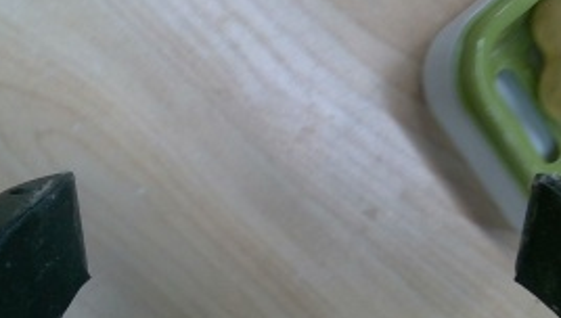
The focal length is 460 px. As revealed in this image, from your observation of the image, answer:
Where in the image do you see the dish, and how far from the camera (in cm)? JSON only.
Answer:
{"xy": [484, 101], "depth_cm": 13.8}

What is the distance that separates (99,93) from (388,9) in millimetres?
108

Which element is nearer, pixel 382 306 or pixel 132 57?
pixel 132 57

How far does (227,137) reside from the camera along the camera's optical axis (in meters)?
0.161

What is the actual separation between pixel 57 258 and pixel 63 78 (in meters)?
0.089

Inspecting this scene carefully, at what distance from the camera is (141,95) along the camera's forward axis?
0.155 meters

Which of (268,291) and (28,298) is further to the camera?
(268,291)

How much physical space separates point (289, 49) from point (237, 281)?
0.281ft

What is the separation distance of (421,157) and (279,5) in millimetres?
78

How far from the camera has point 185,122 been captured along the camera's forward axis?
158 mm

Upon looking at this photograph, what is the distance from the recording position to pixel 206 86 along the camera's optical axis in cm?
15.9

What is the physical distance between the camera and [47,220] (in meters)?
0.077

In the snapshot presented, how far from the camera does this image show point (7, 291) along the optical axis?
0.214 ft

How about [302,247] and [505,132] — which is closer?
[505,132]

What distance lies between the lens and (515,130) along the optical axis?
0.143 metres

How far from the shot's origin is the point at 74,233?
8.6cm

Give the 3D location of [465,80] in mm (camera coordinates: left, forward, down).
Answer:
(-56, 139, -24)

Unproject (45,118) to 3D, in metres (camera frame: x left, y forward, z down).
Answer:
(0.078, 0.149, -0.013)
